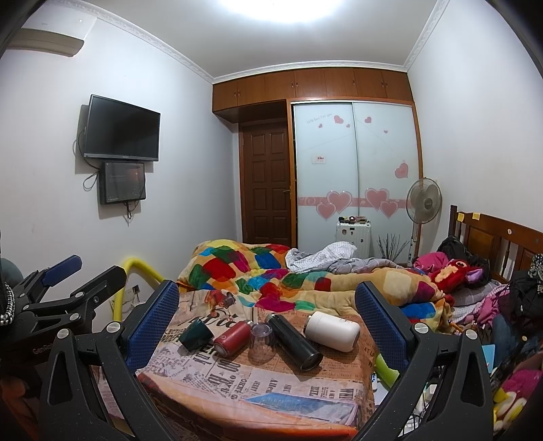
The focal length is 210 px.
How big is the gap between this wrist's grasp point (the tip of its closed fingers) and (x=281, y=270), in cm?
102.9

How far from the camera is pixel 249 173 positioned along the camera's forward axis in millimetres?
3117

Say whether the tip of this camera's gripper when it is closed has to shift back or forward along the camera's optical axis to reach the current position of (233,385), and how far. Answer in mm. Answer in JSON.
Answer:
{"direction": "forward", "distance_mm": 241}

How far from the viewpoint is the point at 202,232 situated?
237.5 centimetres

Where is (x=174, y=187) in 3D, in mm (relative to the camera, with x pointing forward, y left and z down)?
(1888, 871, -365)

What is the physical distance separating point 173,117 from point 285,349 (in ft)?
6.946

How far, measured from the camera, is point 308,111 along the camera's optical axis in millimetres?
2141

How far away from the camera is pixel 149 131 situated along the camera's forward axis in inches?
55.14

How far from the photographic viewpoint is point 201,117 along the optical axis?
222.4cm

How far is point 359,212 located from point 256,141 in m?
1.837

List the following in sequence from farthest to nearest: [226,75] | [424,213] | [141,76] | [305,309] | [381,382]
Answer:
[226,75]
[424,213]
[141,76]
[305,309]
[381,382]

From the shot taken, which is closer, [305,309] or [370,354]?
[370,354]

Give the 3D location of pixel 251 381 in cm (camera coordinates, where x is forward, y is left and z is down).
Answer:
(38.2, 3.0, 36.0)

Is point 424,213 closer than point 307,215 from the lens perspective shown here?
Yes

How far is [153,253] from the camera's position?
1.610 m

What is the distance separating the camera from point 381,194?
2.043 meters

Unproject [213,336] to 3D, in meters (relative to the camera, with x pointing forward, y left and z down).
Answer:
(0.512, 0.140, 0.308)

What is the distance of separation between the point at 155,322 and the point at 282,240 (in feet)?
10.060

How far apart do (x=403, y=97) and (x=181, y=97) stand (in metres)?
2.509

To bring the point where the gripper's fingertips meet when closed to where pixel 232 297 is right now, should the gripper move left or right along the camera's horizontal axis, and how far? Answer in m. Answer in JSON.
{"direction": "left", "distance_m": 0.134}

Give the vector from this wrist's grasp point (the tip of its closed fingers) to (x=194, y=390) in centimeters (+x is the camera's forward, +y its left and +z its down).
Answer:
(21.5, 16.0, 33.9)

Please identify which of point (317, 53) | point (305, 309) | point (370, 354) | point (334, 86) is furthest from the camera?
point (334, 86)

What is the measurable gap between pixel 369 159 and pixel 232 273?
6.235 ft

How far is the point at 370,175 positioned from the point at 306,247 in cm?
111.0

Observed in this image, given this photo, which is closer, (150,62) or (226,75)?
(150,62)

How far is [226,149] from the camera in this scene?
2.922 m

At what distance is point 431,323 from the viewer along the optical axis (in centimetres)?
54.2
